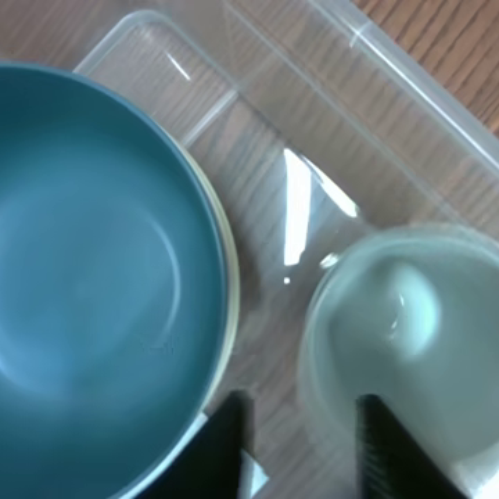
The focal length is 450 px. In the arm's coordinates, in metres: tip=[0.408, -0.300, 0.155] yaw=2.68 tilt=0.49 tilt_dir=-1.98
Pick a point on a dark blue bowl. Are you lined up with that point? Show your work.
Dark blue bowl: at (47, 313)
Where the gripper would land: (313, 321)
Offset right in the picture ≈ -0.135 m
Offset up in the picture ≈ 0.005 m
Picture right, in the arm's axes = (cos(yaw), sin(yaw)) = (cos(2.68), sin(2.68)) = (-0.895, 0.445)
Picture up, in the arm's axes = (-sin(yaw), cos(yaw)) = (-0.445, -0.895)
Move = offset right * picture right + offset up * picture up = -0.135 * (-0.895, 0.445) + 0.005 * (-0.445, -0.895) = (0.119, -0.065) m
Goal = tip + move = (0.408, -0.300) + (0.119, -0.065) = (0.527, -0.365) m
Length of the move = sqrt(0.119^2 + (-0.065)^2) = 0.136 m
Lined up (within 0.02 m)? 0.136 >= 0.02, so no
